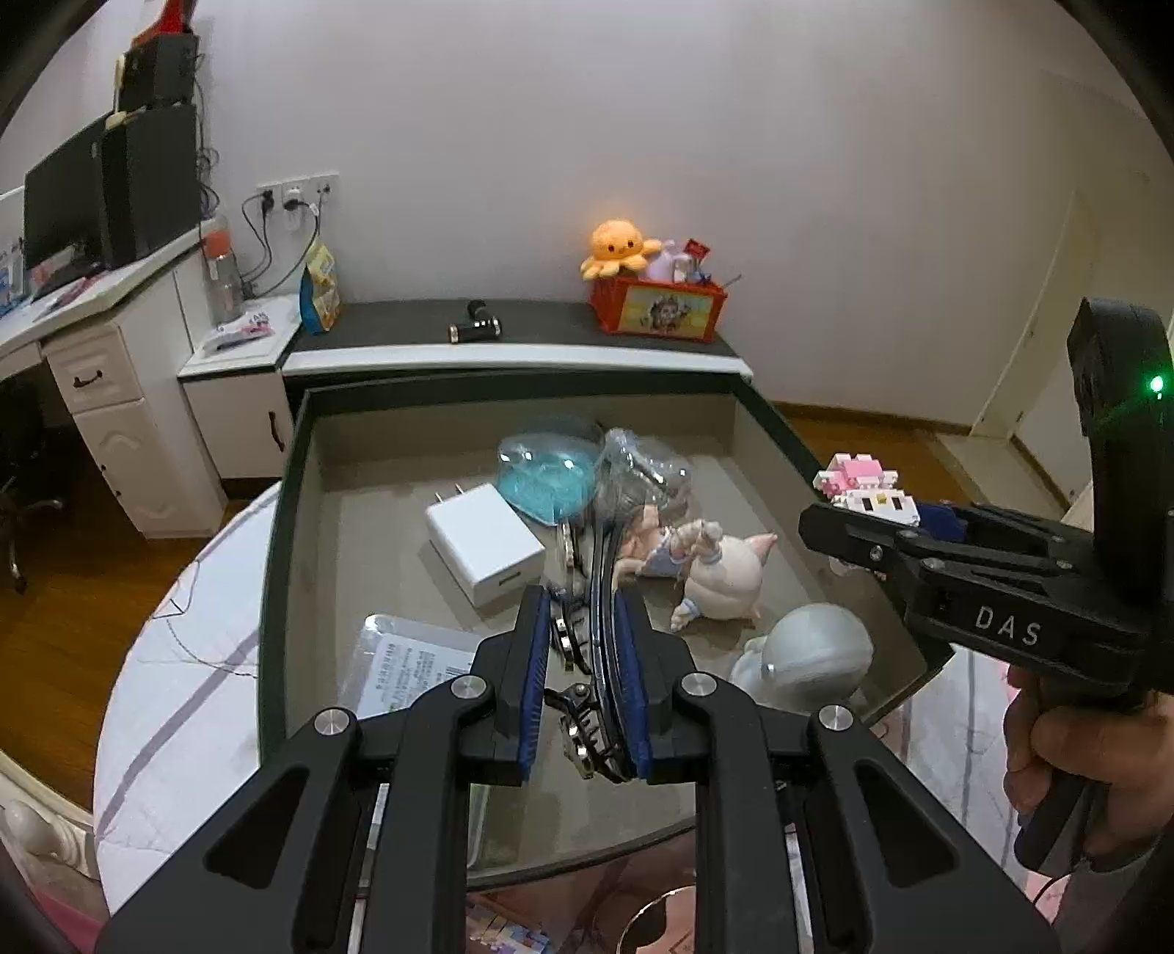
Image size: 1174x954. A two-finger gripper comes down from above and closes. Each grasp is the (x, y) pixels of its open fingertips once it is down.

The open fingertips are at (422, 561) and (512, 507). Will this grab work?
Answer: Yes

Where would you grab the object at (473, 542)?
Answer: [[428, 578], [533, 526]]

